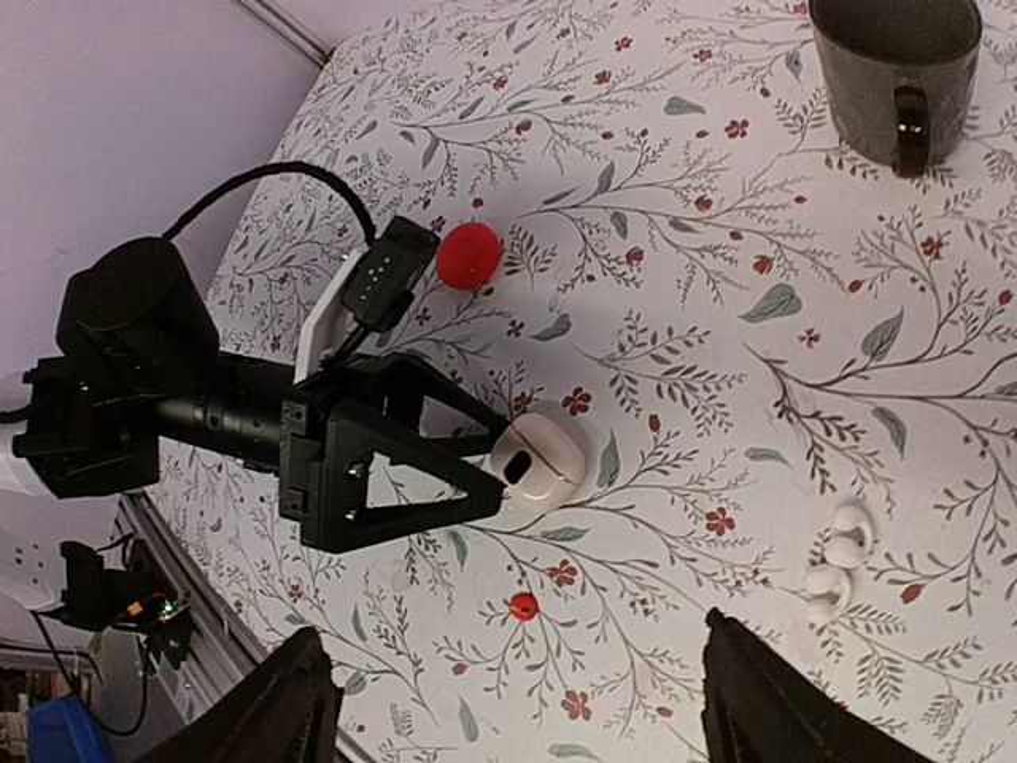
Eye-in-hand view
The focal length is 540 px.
<question>If the grey mug were dragged vertically to the bottom of the photo, would the bottom-right quarter contain it?
A) no B) yes</question>
<answer>B</answer>
<question>Nudge the red disc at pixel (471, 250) a little rightward in the picture: are the grey mug and the red disc then closer together or further apart?
A) further apart B) closer together</question>
<answer>B</answer>
<question>If an ultrasonic sensor beside the lens pinged both, which echo would return first: the red disc or the white earbud at pixel (828, 584)?
A) the white earbud B) the red disc</question>
<answer>A</answer>
<question>Which of the red disc or the white earbud at pixel (828, 584) would leave less free room in a box after being packed?
A) the red disc B) the white earbud</question>
<answer>A</answer>
<question>To have a horizontal scan of the image reach the red disc only after the white earbud at pixel (828, 584), should it begin at the right or left edge?
A) right B) left</question>
<answer>A</answer>
<question>If you wanted to hide one of these under the other, which would go underneath, the white earbud at pixel (828, 584) or the red disc?
A) the white earbud B) the red disc</question>
<answer>A</answer>
